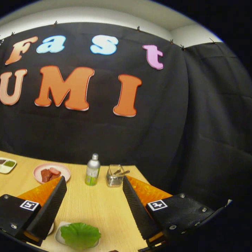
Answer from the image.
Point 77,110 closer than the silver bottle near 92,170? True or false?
false
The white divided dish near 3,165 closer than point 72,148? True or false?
true
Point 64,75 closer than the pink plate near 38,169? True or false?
false
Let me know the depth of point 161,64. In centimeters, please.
The depth is 78.8 centimeters.
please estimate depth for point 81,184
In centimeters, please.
Point 81,184 sits about 44.4 centimeters away.
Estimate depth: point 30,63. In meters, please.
Roughly 0.484 meters from the viewpoint.
